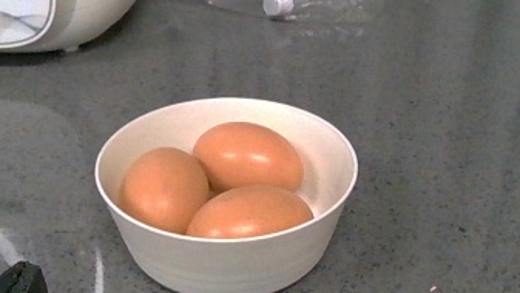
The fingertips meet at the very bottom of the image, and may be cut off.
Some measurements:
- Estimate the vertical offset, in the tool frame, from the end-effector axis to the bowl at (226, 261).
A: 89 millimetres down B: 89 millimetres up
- A
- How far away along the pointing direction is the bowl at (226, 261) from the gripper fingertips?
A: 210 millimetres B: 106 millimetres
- B
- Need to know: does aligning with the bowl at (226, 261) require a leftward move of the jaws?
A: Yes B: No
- A
